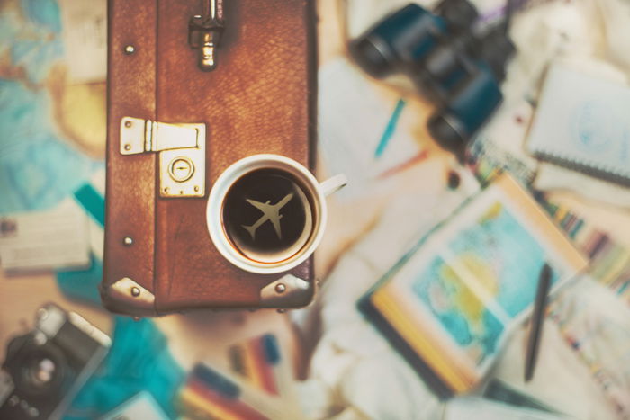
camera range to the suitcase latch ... 0.729 metres.
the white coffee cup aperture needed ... 0.100 metres.
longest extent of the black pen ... 0.128 metres.
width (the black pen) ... 0.011 metres.
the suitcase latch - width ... 0.074 metres.
